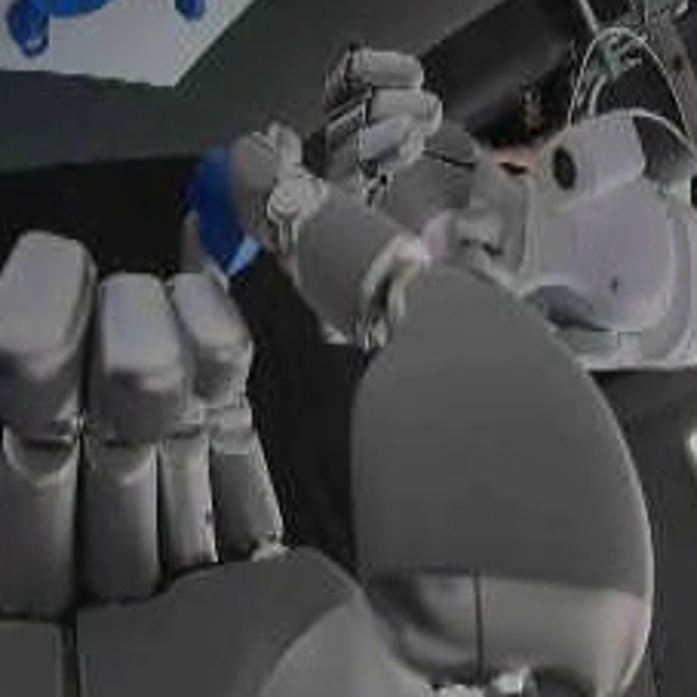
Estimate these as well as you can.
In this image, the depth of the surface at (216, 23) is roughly 26.0 cm.
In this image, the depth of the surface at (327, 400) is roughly 133.7 cm.
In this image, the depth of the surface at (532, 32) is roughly 112.6 cm.
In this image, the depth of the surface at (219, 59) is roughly 32.2 cm.
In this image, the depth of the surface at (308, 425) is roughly 122.4 cm.
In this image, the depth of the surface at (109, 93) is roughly 26.4 cm.
